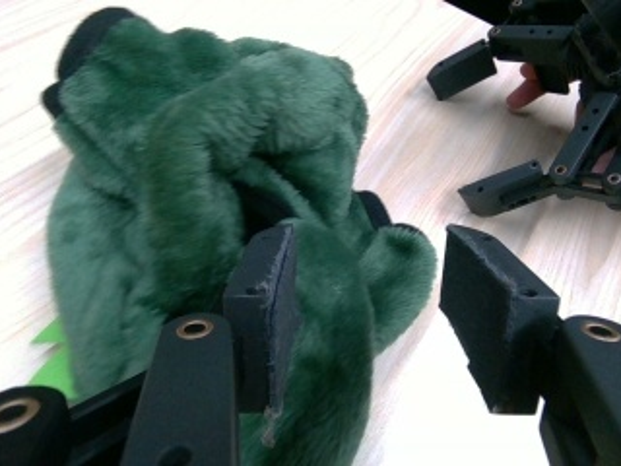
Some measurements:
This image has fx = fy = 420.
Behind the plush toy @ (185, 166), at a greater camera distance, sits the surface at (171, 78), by 1.1 inches.
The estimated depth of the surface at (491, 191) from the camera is 7.9 inches.
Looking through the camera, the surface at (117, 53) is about 5.8 inches away.
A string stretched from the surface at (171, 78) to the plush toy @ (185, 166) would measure 1.8 inches.
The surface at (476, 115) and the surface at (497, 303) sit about 9.3 inches from each other.
